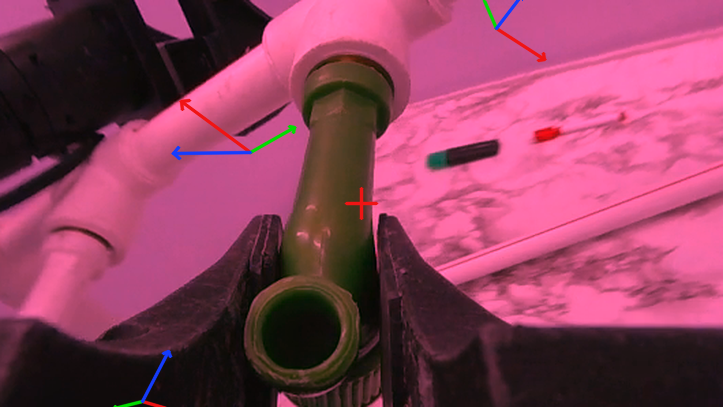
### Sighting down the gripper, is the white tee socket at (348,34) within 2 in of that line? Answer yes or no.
Yes

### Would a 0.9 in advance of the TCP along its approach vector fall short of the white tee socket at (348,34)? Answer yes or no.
Yes

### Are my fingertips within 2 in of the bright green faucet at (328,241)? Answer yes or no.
Yes

